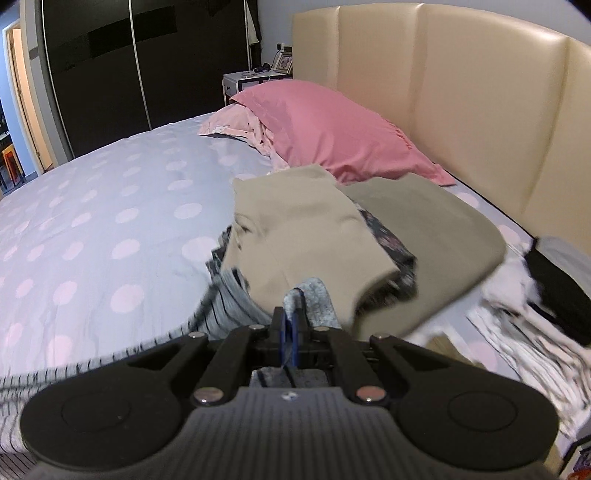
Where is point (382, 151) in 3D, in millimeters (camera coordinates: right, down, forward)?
(230, -242, 637)

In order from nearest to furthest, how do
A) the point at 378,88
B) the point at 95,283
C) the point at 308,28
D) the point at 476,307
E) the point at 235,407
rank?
1. the point at 235,407
2. the point at 476,307
3. the point at 95,283
4. the point at 378,88
5. the point at 308,28

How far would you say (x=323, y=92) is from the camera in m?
0.773

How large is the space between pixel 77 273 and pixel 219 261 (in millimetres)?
391

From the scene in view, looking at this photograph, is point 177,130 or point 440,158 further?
point 177,130

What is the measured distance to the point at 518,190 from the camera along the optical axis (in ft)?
1.682

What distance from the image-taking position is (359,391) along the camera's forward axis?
56 mm

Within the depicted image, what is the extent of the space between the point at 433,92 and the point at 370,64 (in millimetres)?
311

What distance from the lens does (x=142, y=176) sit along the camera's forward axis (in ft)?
2.619

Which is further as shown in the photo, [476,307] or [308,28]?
[308,28]

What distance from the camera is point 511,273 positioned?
0.351m

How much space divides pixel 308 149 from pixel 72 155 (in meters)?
2.273

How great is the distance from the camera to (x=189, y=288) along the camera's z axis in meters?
0.458

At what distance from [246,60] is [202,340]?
7.940 ft

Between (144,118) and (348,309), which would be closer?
(348,309)

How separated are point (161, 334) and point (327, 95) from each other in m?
0.776

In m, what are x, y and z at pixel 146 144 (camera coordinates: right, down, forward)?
(-0.629, -0.448, 1.029)

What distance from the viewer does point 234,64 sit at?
1.863 meters

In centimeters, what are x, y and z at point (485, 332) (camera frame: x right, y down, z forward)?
(31.4, 13.8, 35.1)

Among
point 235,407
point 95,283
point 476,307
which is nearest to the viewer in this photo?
point 235,407

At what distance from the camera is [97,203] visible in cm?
69.8

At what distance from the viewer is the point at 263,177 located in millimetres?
438

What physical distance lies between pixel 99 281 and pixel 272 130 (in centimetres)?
61.7
